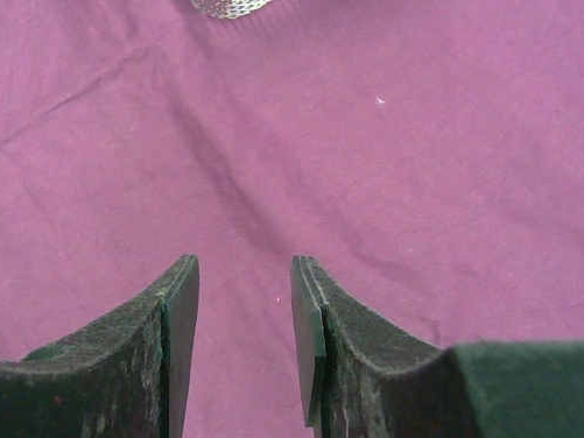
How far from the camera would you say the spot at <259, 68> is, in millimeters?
267 mm
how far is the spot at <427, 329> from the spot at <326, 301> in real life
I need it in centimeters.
19.4 cm
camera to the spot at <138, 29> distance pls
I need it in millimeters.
262 mm
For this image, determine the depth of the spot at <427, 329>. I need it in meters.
0.276 m
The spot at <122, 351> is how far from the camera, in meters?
0.073 m
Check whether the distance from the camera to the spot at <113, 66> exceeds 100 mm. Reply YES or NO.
YES
